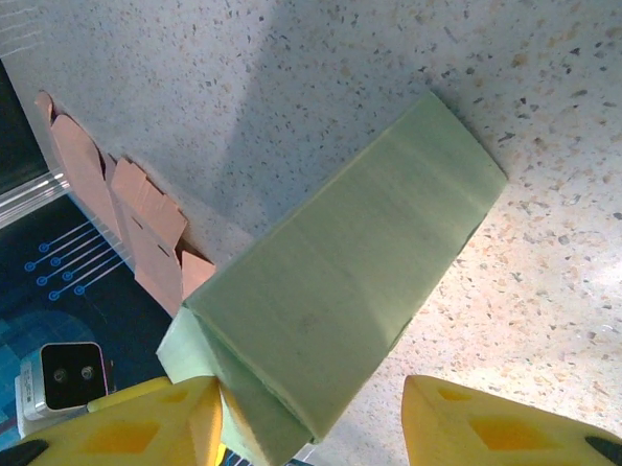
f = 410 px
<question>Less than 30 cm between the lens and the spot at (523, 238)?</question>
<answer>Yes.</answer>
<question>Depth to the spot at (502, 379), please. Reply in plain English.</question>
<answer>The camera sees the spot at (502, 379) at a depth of 19.1 cm.</answer>
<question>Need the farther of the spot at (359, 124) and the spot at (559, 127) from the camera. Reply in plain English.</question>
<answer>In this photo, of the spot at (359, 124) and the spot at (559, 127), the more distant one is the spot at (359, 124).</answer>
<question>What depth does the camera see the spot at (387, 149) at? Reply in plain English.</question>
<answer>Relative to the camera, the spot at (387, 149) sits at a depth of 11.4 cm.</answer>
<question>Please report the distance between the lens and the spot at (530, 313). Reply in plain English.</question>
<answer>The estimated depth of the spot at (530, 313) from the camera is 15.8 cm.</answer>
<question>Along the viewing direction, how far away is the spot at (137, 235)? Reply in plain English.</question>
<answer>The camera is separated from the spot at (137, 235) by 47.4 cm.</answer>
